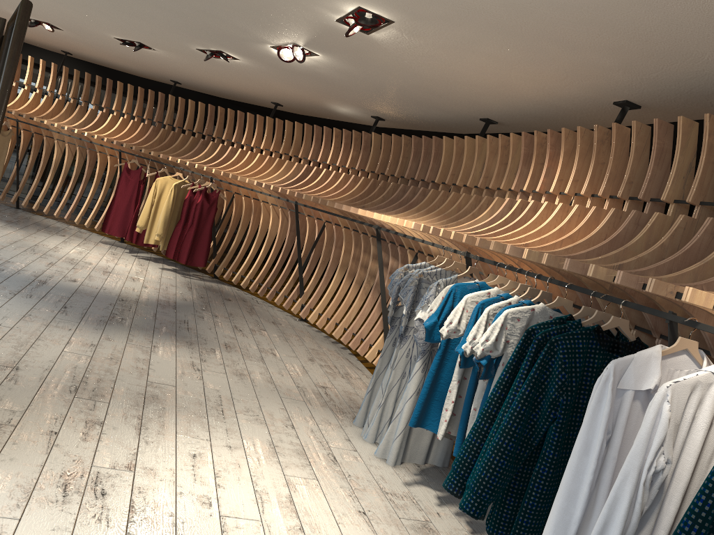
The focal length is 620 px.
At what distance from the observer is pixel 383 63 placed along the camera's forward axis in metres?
5.25

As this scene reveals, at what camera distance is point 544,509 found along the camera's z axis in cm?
266

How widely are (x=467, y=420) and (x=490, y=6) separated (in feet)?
7.49

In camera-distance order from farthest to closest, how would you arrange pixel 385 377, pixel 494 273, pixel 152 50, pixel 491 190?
pixel 152 50 > pixel 491 190 > pixel 494 273 > pixel 385 377

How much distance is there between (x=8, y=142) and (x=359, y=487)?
9.06 m

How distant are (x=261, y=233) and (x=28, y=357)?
5.07 metres

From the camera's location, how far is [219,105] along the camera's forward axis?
11928 mm

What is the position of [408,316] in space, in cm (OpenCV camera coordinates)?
(35, 40, 416)

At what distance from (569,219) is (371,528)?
237cm

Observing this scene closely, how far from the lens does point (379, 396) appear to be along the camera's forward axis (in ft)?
14.1

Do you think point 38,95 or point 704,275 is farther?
point 38,95

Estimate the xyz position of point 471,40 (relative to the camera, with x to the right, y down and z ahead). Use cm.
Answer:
(75, -141, 404)

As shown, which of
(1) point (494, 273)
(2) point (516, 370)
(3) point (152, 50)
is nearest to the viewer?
(2) point (516, 370)

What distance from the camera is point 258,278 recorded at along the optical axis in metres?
8.53

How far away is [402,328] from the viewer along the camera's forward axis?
4.18 m

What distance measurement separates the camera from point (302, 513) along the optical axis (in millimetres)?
3006

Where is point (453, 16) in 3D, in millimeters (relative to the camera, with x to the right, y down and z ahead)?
(579, -1443, 3707)

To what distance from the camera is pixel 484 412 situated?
2823 millimetres

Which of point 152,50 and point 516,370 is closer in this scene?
point 516,370

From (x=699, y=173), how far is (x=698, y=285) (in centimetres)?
89

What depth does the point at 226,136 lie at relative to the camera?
9462 millimetres

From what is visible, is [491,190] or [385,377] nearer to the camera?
[385,377]

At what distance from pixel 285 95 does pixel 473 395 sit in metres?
5.96
